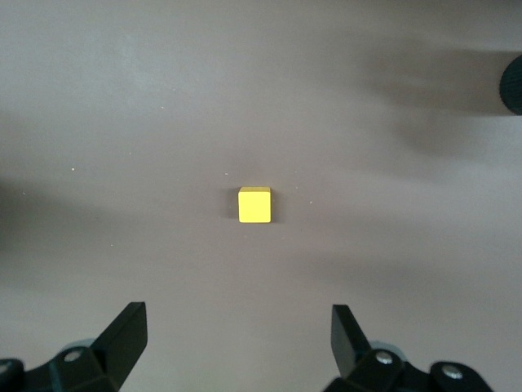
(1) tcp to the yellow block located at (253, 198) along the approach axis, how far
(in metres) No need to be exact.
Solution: 0.33 metres.
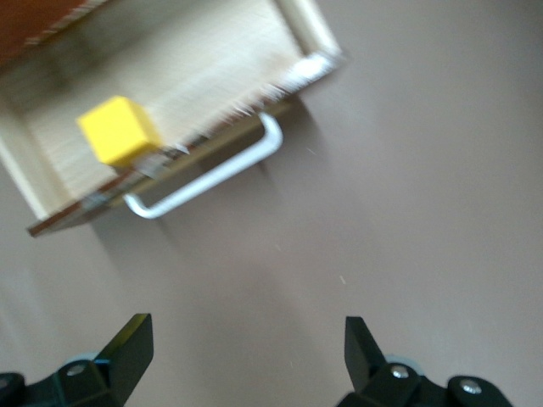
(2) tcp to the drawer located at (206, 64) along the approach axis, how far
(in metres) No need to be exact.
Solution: 0.20 metres.
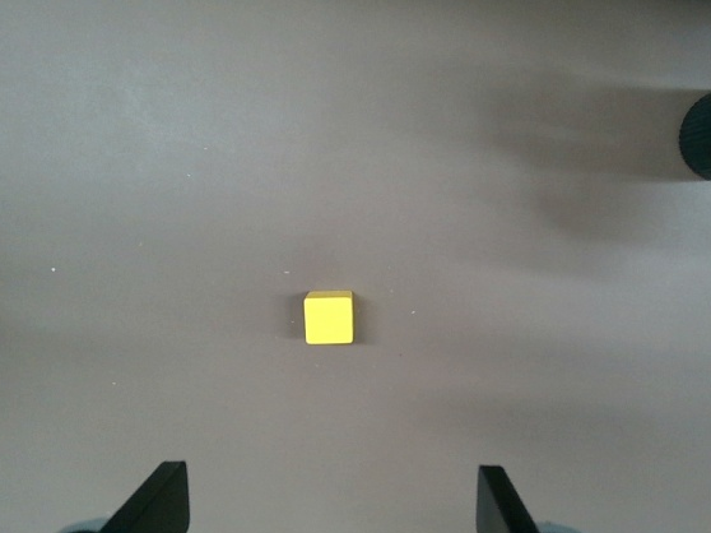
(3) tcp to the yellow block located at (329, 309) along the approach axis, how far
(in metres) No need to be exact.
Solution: 0.35 metres.
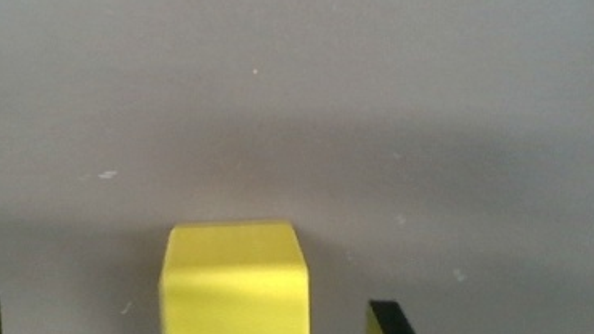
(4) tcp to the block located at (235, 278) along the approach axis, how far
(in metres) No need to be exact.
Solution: 0.05 metres.
